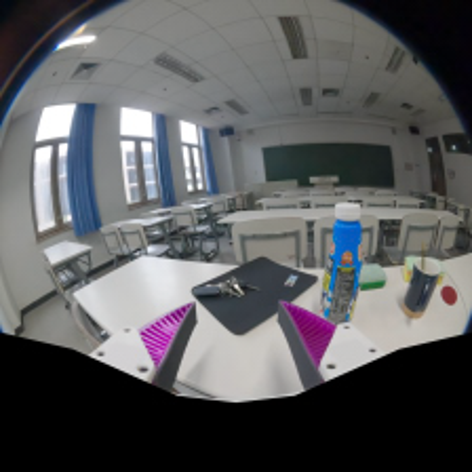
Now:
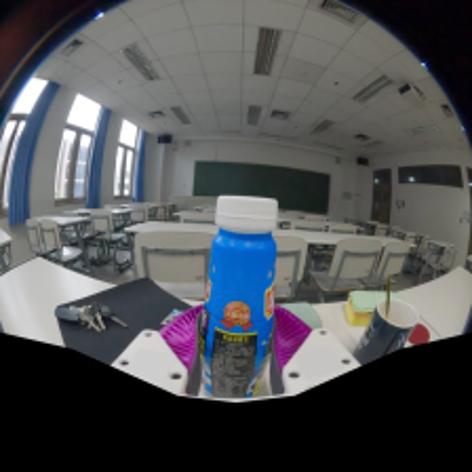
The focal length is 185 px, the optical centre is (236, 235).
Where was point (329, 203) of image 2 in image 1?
[395, 176]
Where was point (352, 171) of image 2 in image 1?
[409, 141]
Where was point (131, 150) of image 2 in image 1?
[196, 147]
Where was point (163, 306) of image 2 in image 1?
[282, 274]
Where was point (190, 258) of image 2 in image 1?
[283, 240]
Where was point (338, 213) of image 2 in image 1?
[403, 186]
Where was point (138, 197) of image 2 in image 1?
[212, 189]
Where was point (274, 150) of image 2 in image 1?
[335, 127]
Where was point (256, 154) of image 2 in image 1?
[318, 133]
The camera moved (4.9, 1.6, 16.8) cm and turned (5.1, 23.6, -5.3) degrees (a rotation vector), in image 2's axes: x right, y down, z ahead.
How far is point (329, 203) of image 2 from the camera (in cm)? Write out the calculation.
Match in image 1: (395, 176)
Lens distortion: too large to triangulate
Estimated depth ≈ 672.5 cm
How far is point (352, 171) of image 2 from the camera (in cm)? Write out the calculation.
Match in image 1: (409, 141)
Lens distortion: too large to triangulate
Estimated depth ≈ 648.1 cm
